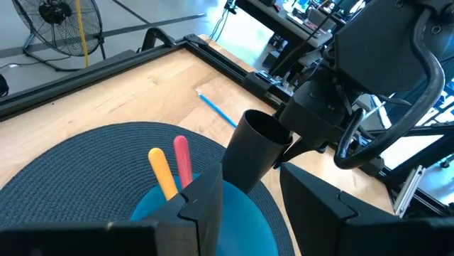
Query: Hey, is the hand aimed at the pink handle at (180, 141) to within about 50 millimeters? Format: JSON
Result: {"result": false}
Query: Hey, is the hand aimed at the thin blue stick to within about 40 millimeters? Format: JSON
Result: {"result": false}
Query: Hey, is the hand aimed at the yellow handle at (157, 157) to within about 40 millimeters? Format: JSON
Result: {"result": false}
